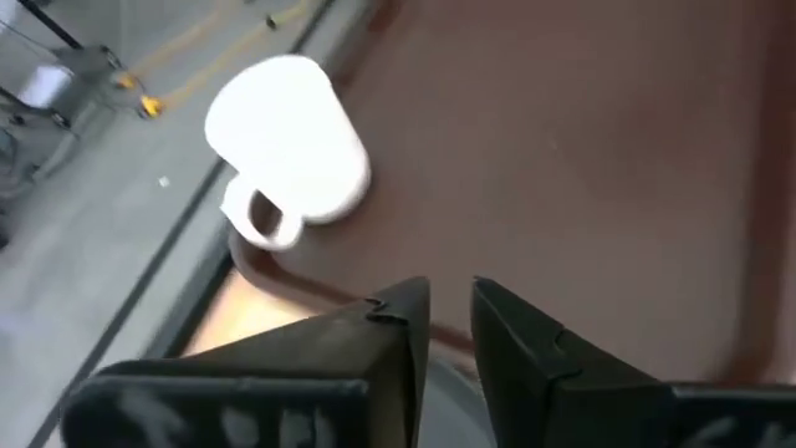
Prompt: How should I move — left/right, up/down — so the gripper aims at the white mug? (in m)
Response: 0.084 m left / 0.027 m up

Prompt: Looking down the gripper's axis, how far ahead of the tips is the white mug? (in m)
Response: About 0.151 m

